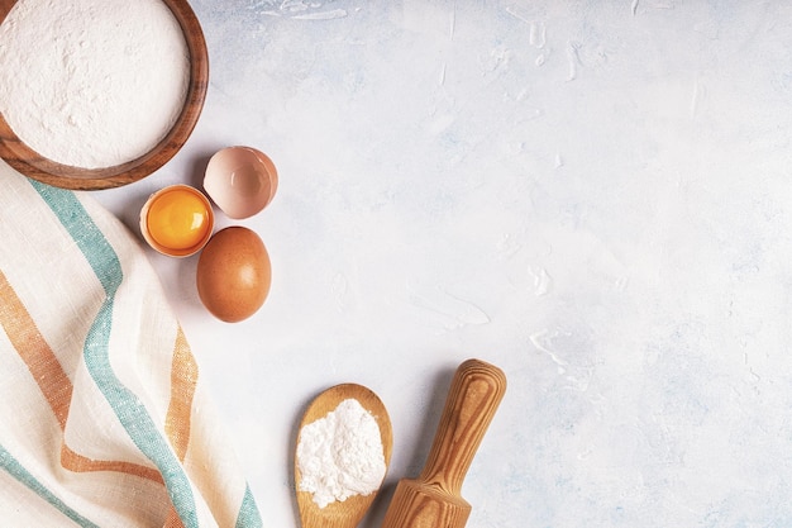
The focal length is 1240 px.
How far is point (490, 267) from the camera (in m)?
0.773
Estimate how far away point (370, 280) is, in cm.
77.1
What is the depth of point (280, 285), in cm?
76.9
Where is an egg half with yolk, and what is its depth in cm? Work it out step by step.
Pixel: (177, 220)
Edges: (142, 233), (210, 209)
Size in the image = sqrt((210 - 142)^2 + (233 - 209)^2) = 72 px
Real size ≈ 4.3 cm
Depth = focal length * real size / size in the image = 1240 * 4.3 / 72 = 74.1 cm
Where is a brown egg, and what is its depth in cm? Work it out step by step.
Pixel: (233, 274)
Edges: (229, 322), (238, 226)
Size in the image = sqrt((238 - 229)^2 + (322 - 226)^2) = 96 px
Real size ≈ 5.7 cm
Depth = focal length * real size / size in the image = 1240 * 5.7 / 96 = 73.6 cm
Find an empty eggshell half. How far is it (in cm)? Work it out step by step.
Pixel: (241, 181)
Edges: (206, 167), (273, 194)
Size in the image = sqrt((273 - 206)^2 + (194 - 167)^2) = 72 px
Real size ≈ 4.4 cm
Depth = focal length * real size / size in the image = 1240 * 4.4 / 72 = 75.8 cm
